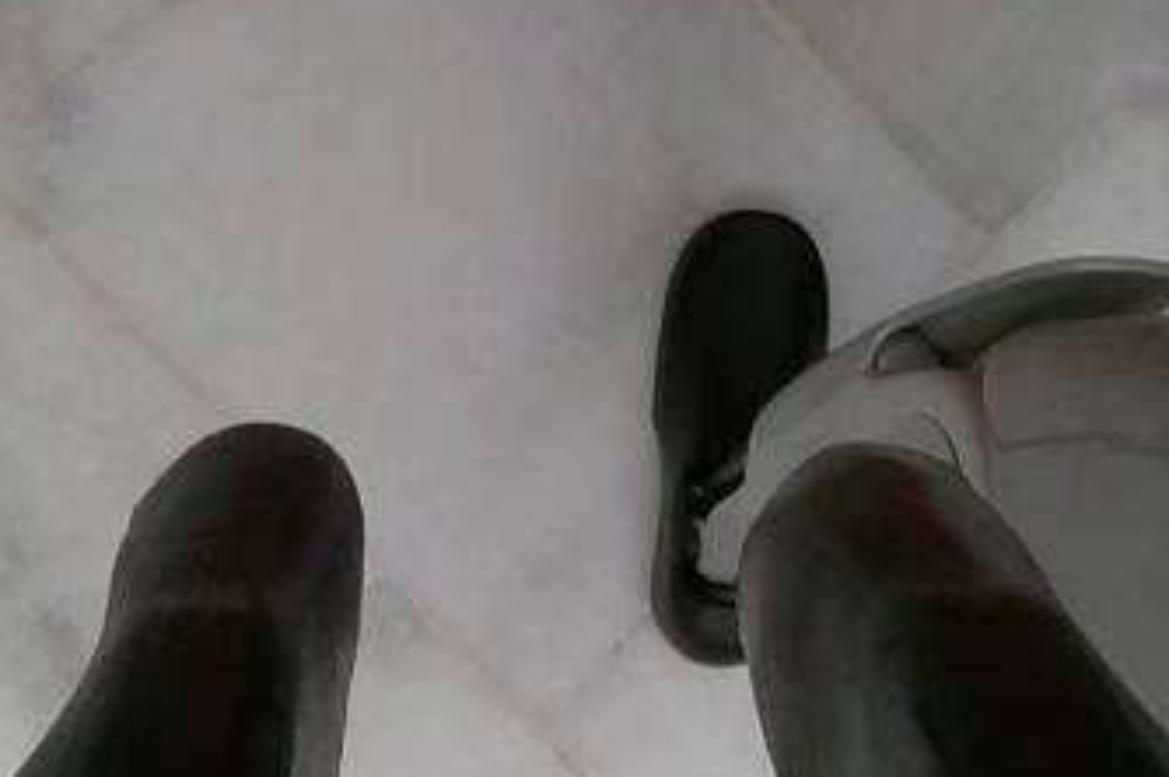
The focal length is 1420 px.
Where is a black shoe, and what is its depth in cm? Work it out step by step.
Pixel: (747, 292)
Edges: (689, 657), (763, 215)
Apparent span = sqrt((763 - 689)**2 + (657 - 215)**2) = 448 px
Physical span ~ 19.7 cm
Depth = focal length * physical span / apparent span = 1420 * 19.7 / 448 = 62.4 cm
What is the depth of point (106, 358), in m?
0.656
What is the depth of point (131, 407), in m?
0.659
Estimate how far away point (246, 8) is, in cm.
62.7
